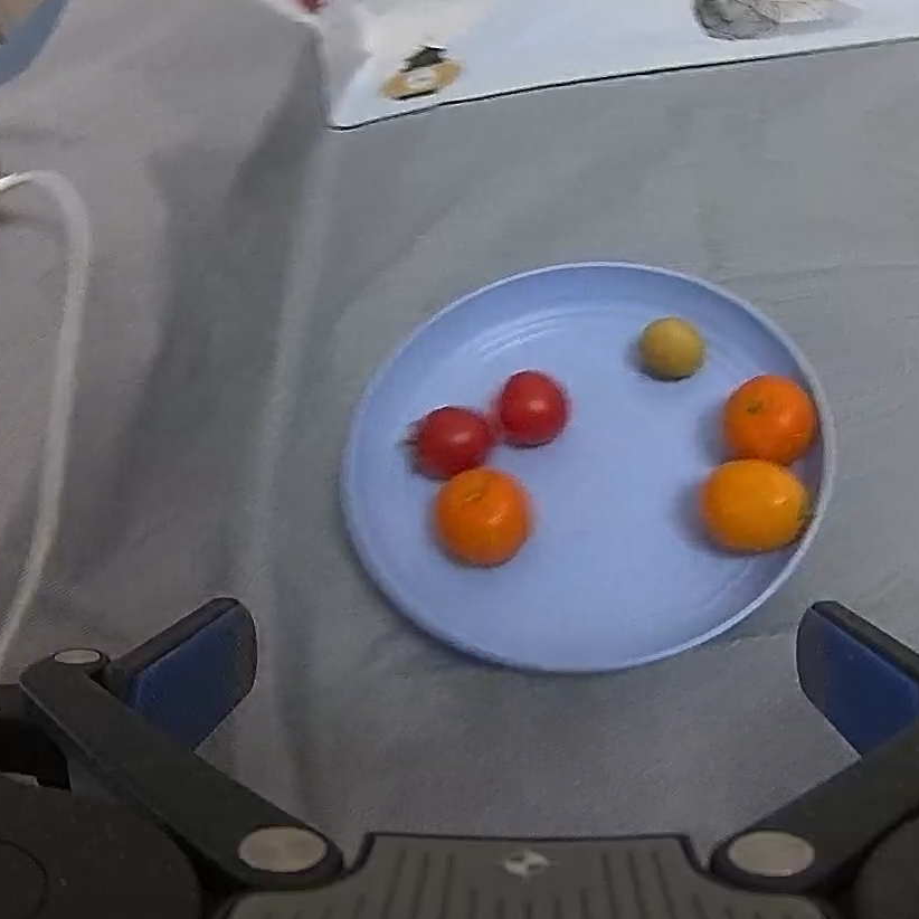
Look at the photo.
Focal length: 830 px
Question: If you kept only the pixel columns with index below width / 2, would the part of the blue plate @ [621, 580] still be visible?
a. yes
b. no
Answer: b

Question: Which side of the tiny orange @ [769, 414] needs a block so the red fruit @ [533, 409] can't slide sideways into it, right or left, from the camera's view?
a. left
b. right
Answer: a

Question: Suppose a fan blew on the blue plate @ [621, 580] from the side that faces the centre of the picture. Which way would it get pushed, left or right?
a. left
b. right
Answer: b

